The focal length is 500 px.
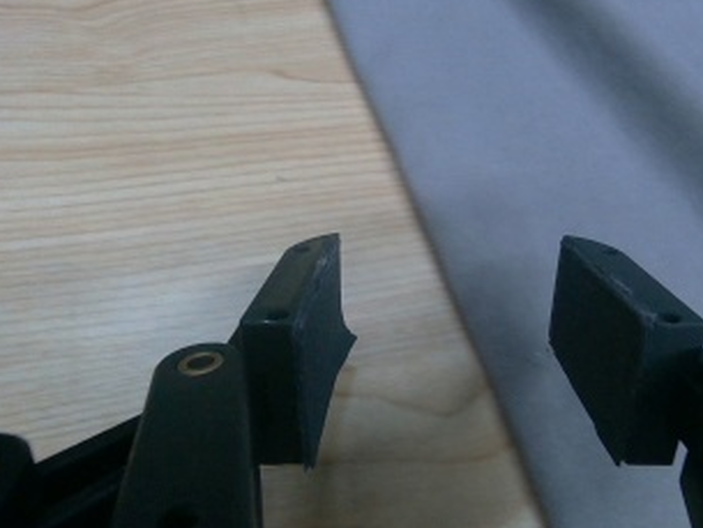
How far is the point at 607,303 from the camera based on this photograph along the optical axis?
0.252ft

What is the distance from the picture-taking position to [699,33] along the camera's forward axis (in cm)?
17.6

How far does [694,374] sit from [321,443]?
0.072 m

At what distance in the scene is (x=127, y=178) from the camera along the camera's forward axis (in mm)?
136

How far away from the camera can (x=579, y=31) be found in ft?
0.566

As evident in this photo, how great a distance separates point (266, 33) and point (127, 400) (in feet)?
0.388

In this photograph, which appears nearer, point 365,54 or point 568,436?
point 568,436

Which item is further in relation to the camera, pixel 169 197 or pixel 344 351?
pixel 169 197

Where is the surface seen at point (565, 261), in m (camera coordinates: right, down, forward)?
(0.040, 0.000, 0.090)

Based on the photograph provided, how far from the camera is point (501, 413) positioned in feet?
0.362

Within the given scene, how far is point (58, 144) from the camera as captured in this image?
0.141 meters

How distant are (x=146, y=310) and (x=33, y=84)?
0.265 feet

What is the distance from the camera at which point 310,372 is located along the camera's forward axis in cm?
7.7

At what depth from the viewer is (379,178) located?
139 millimetres

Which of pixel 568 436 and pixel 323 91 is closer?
pixel 568 436

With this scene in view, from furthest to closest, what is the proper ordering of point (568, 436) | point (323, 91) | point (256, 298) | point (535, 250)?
1. point (323, 91)
2. point (535, 250)
3. point (568, 436)
4. point (256, 298)

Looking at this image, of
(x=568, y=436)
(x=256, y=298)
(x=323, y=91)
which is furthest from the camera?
(x=323, y=91)

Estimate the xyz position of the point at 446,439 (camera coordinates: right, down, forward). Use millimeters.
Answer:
(21, 38, 107)

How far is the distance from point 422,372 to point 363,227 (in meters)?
0.041

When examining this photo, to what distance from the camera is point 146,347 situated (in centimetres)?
11.6

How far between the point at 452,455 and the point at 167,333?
69mm

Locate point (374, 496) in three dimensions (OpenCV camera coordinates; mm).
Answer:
(5, 48, 102)
